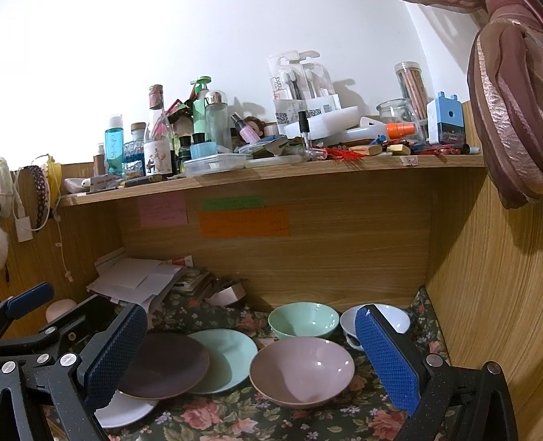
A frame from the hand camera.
- Estimate the camera's range to the spot at column 274, row 192. Use inches. Roughly is fine.
- 20 inches
- Need depth of the spot at column 208, row 168 from the camera. Use inches. Roughly is fine.
- 11 inches
- From the camera, how far is the spot at column 319, row 88? Use inches. Roughly is fine.
- 16 inches
- Give me the range from the camera to the spot at column 312, row 94. Use inches. Roughly is fine.
- 17 inches
- I'd like to know the distance between the spot at column 274, row 192 and the spot at column 352, row 218. Use inches. Roughly is fine.
- 7 inches
